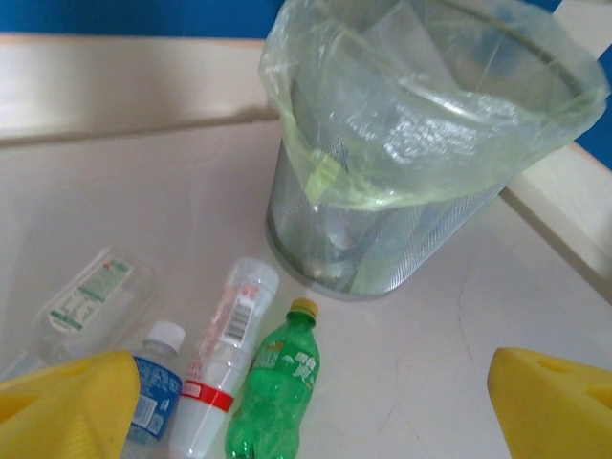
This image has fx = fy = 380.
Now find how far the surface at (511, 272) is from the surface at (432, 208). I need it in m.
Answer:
0.341
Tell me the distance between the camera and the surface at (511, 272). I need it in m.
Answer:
0.580
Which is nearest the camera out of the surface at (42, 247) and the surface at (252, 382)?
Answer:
surface at (252, 382)
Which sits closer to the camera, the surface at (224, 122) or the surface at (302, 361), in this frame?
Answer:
surface at (302, 361)
